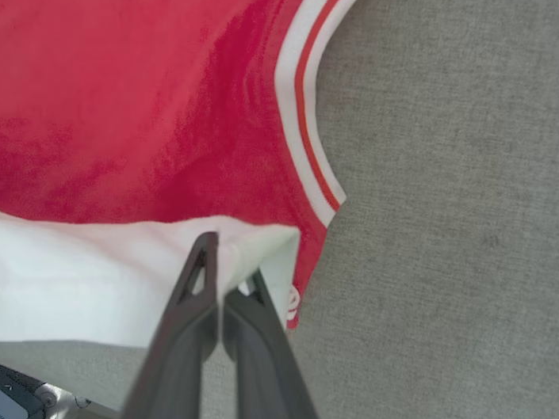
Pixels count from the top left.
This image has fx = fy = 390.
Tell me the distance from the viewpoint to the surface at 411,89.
16.3 centimetres.
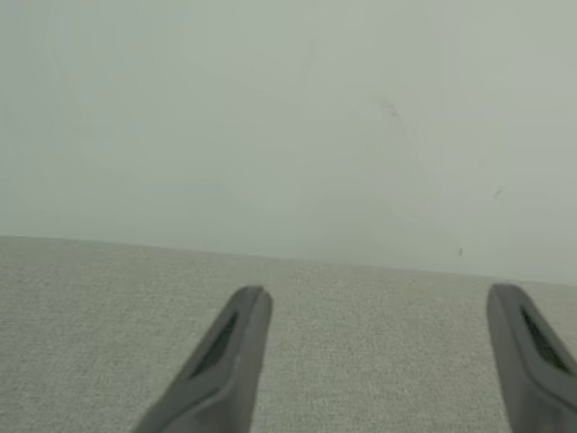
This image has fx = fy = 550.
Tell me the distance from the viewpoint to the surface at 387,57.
59.9 centimetres.
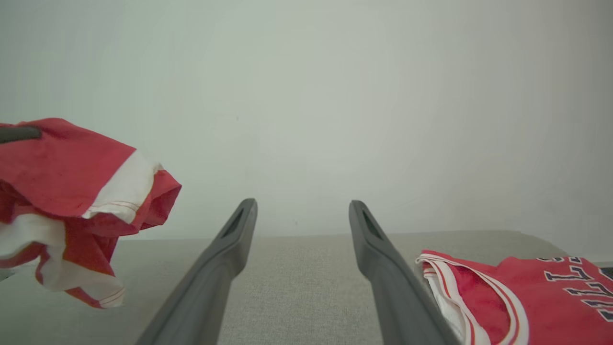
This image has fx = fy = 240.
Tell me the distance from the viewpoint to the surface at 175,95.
65.6 centimetres.
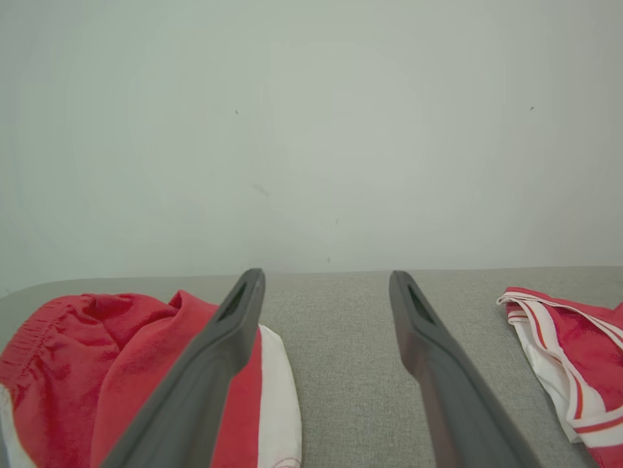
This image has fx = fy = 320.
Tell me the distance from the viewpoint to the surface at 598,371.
20.8 centimetres.
